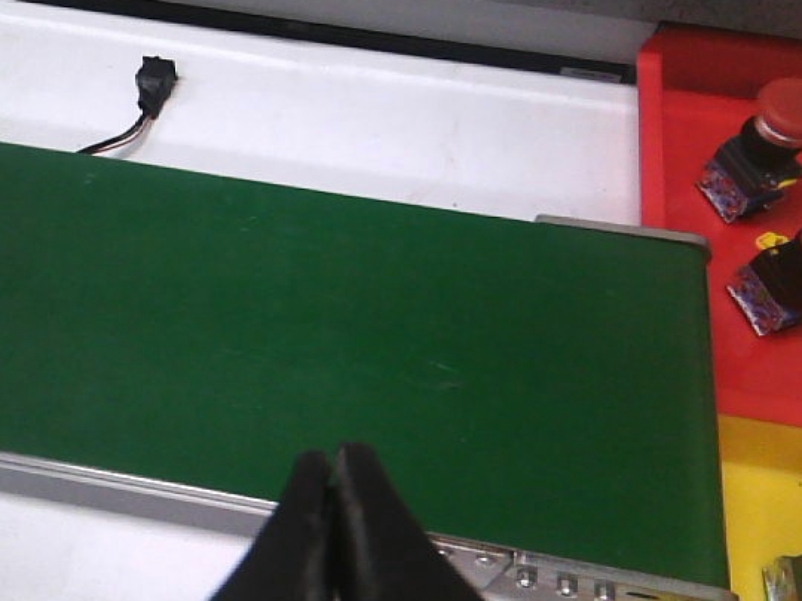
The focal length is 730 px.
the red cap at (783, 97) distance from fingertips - 0.355 m
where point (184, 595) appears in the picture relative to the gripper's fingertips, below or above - below
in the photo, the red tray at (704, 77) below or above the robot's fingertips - above
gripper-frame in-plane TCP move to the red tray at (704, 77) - 0.226 m right, 0.044 m up
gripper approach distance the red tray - 0.378 m
